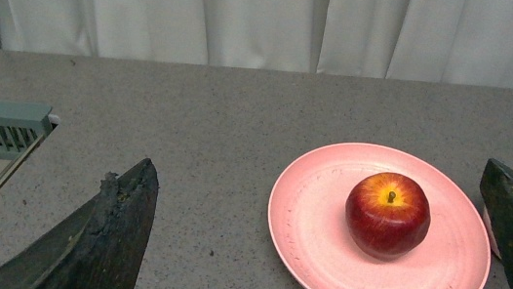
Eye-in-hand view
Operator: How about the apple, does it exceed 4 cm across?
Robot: Yes.
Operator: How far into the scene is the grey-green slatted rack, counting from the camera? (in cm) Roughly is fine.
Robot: 58 cm.
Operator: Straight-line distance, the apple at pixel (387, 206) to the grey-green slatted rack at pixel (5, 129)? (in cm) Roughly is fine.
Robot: 56 cm.
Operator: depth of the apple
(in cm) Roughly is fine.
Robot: 36 cm.
